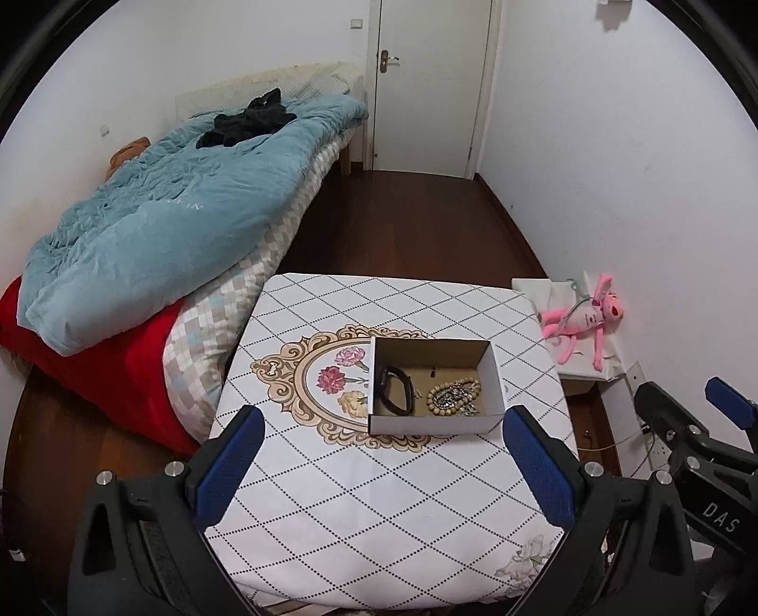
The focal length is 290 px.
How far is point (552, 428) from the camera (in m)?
0.39
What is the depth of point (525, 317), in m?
0.54
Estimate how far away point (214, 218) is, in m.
0.48
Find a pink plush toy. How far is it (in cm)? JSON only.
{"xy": [591, 313], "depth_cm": 78.2}
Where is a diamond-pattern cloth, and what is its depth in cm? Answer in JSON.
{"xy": [322, 522], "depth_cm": 29.3}
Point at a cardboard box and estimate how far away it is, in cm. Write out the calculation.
Position in the image: (451, 360)
Endpoints: (437, 435), (439, 338)
Size in pixels = sqrt((439 - 437)^2 + (435 - 338)^2) = 97 px
True size ≈ 13.7 cm
Depth = focal length * true size / size in pixels = 290 * 13.7 / 97 = 41.0 cm
